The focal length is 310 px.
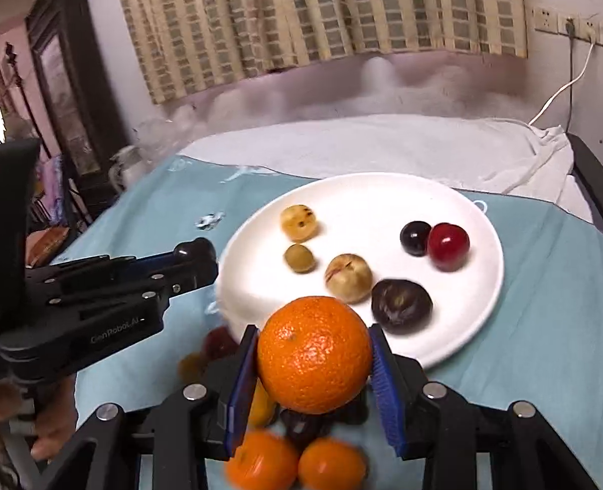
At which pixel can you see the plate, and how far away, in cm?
(370,193), 34.5 cm

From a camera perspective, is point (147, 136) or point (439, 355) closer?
point (439, 355)

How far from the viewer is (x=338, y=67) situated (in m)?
0.94

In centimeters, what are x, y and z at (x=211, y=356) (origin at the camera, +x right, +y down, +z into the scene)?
(-6.7, 8.1, 20.9)

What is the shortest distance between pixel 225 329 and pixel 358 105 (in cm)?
99.4

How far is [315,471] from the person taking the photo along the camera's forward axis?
135 millimetres

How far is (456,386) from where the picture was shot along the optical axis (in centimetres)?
17.1

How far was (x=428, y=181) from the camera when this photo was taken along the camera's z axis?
12.24 inches

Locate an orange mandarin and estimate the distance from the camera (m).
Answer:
(314, 355), 0.096 m

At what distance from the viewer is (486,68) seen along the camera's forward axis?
732 millimetres

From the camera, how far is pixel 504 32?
0.55m

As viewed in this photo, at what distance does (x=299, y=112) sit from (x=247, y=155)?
62.4cm

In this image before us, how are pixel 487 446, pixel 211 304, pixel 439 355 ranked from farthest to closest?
pixel 211 304
pixel 439 355
pixel 487 446

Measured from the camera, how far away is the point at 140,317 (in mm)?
119

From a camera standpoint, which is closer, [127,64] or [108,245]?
[108,245]

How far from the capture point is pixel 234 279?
0.28 m

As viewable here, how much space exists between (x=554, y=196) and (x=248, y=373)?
0.35 metres

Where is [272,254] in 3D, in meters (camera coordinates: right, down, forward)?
(-0.031, 0.009, 0.325)

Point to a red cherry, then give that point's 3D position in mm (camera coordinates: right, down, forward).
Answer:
[448, 239], at (121, -5, 234)

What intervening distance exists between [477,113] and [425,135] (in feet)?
1.95
